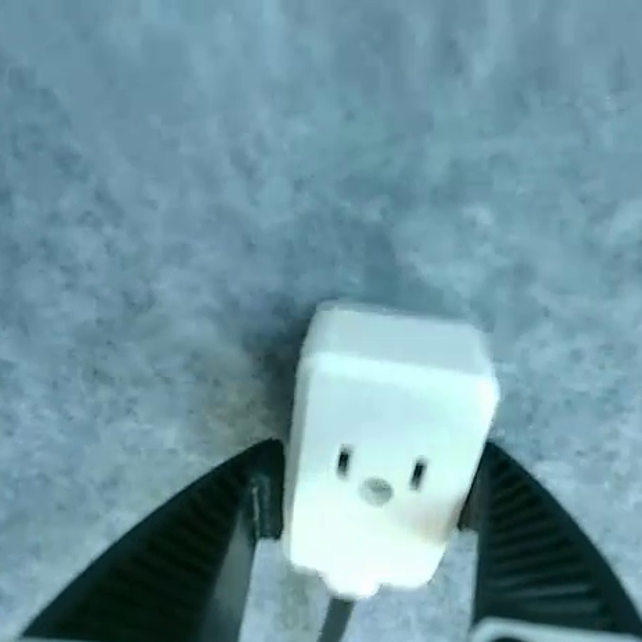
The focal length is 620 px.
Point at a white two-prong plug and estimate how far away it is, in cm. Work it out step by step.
Pixel: (397, 388)
Edge pixels: (290, 441), (475, 471)
Apparent span = sqrt((475 - 290)^2 + (471 - 441)^2) = 187 px
True span: about 3.2 cm
Distance = focal length * true span / apparent span = 620 * 3.2 / 187 = 10.6 cm
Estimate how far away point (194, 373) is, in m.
0.126
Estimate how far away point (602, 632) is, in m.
0.078
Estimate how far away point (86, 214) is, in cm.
11.2
